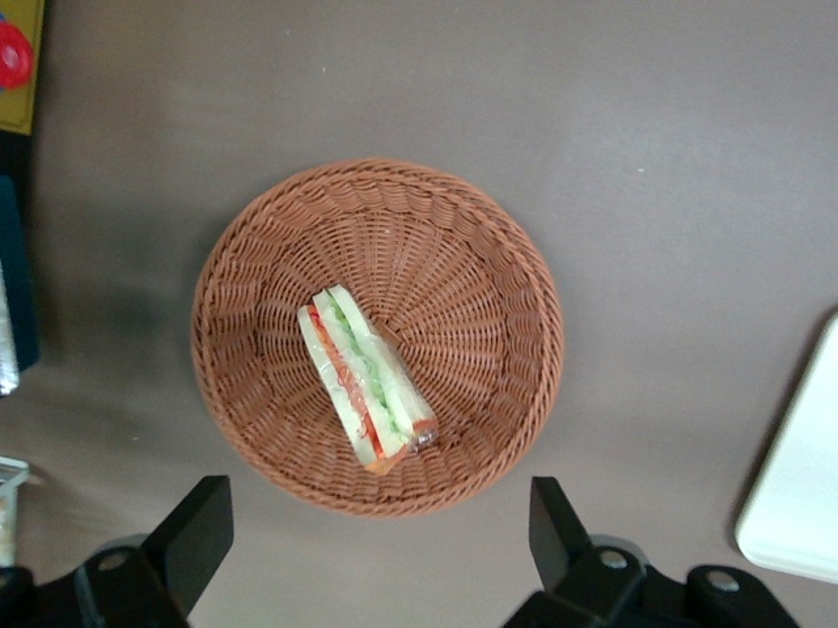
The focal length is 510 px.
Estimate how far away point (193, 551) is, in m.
0.12
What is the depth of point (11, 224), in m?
0.39
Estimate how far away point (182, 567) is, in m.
0.12
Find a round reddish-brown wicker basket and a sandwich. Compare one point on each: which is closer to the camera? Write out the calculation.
Round reddish-brown wicker basket: at (262, 262), depth: about 41.7 cm
Sandwich: at (367, 381), depth: about 36.6 cm
Depths: 36.6 < 41.7
Closer to the camera: sandwich
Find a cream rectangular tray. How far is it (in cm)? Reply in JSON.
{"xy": [799, 497], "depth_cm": 47.4}
